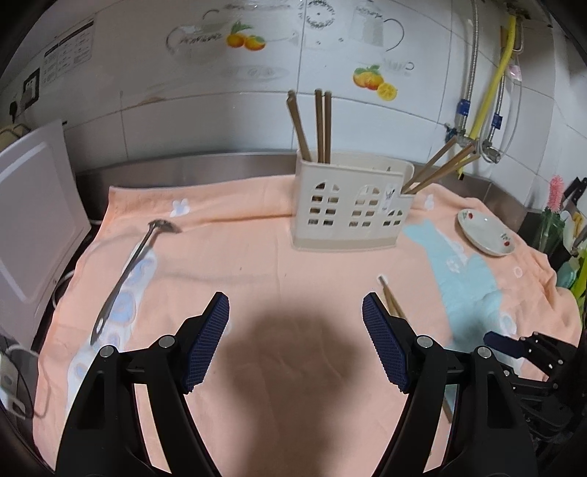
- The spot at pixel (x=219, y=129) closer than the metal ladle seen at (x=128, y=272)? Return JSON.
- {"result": false}
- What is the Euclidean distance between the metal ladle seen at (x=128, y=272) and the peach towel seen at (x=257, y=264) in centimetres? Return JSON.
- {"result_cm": 19.3}
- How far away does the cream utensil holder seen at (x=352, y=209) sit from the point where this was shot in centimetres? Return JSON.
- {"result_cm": 31.3}
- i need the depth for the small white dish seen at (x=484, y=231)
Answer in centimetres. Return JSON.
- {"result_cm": 44.3}
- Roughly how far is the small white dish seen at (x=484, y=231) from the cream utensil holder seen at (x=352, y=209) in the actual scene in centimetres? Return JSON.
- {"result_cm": 44.0}
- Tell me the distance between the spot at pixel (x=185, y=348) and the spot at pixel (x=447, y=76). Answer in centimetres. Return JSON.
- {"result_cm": 60.4}
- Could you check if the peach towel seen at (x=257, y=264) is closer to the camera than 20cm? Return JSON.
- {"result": false}
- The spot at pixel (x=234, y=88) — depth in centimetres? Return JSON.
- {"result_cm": 31.0}
